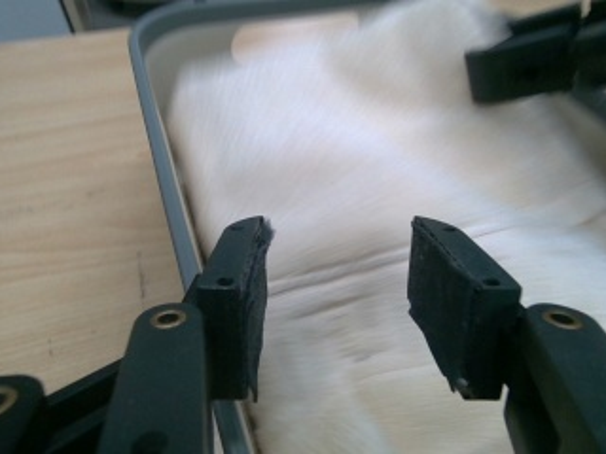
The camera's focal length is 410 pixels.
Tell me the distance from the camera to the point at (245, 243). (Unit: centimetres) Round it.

The depth is 9 centimeters.

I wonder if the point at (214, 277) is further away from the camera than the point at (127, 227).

nope

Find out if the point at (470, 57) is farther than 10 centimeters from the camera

yep

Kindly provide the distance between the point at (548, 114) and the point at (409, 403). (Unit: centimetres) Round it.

Roughly 16 centimeters.

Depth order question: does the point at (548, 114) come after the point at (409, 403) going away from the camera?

yep

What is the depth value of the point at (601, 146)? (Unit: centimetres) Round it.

About 19 centimeters.

